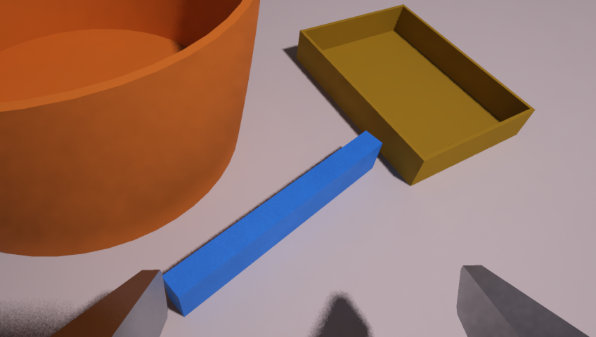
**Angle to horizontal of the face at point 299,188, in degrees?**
Around 0 deg

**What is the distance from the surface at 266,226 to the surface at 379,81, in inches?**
Around 4.8 inches

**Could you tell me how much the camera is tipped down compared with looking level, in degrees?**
Around 51 deg

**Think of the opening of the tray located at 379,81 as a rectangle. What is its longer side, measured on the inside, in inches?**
Around 3.9 inches

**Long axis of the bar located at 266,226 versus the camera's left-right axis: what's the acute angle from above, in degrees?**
Around 44 deg

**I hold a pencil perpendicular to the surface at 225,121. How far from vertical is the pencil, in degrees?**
Around 83 deg

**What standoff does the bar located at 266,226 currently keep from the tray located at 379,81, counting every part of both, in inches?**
Around 0.4 inches

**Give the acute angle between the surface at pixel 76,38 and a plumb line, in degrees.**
Around 90 deg

